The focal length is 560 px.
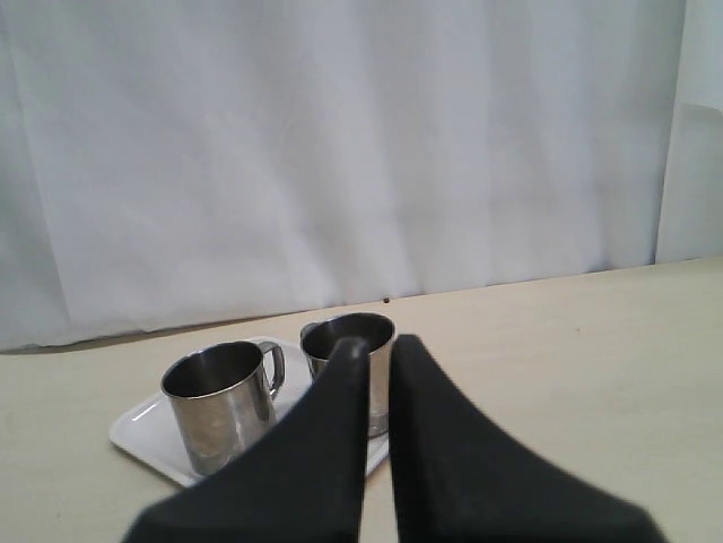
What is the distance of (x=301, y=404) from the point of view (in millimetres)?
86

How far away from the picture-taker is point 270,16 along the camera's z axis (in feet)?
1.998

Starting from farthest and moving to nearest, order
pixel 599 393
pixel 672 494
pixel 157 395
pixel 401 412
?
1. pixel 157 395
2. pixel 599 393
3. pixel 672 494
4. pixel 401 412

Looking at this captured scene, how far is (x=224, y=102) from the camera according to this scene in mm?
641

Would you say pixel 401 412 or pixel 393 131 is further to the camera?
pixel 393 131

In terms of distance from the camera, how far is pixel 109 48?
622 mm

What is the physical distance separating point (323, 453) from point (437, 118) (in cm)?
61.4

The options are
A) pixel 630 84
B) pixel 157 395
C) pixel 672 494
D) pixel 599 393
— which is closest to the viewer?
pixel 672 494

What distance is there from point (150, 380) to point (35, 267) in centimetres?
22.7

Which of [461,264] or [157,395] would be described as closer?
[157,395]

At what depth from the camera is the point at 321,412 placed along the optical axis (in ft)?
0.273

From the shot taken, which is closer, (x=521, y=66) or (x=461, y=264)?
(x=521, y=66)

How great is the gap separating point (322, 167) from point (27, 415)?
0.415m

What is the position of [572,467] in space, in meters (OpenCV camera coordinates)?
(0.156, 0.161, 0.414)

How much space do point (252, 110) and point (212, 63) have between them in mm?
64

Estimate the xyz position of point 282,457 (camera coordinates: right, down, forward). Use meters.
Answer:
(-0.010, 0.026, 0.069)

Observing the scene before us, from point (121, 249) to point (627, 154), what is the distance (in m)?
0.623

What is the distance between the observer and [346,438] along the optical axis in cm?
7.5

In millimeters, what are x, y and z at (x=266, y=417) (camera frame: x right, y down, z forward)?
(-76, 135, 450)

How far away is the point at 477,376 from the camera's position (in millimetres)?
539

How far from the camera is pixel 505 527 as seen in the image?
5.1 cm

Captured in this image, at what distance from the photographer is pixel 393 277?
2.362ft

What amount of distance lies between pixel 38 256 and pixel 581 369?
0.637 meters
